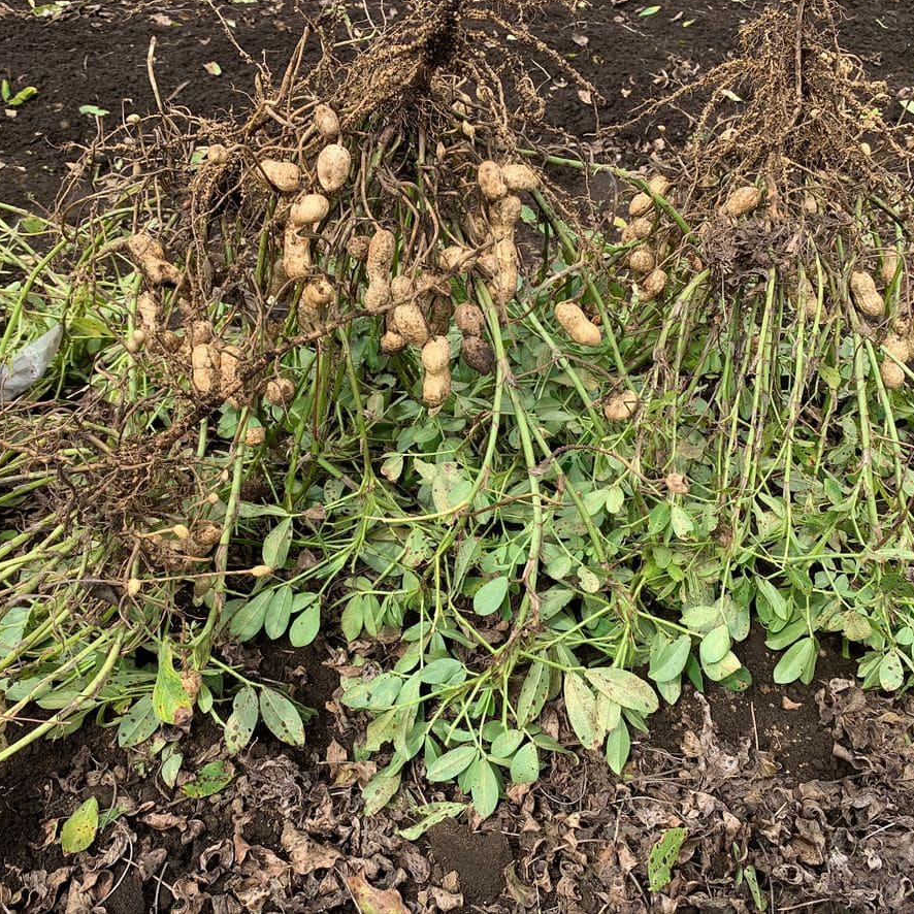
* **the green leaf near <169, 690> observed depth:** 84.7 centimetres
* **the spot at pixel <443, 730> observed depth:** 90.3 centimetres
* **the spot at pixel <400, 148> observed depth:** 89.3 centimetres
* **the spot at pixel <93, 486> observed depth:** 88.0 centimetres
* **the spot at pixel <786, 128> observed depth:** 90.4 centimetres
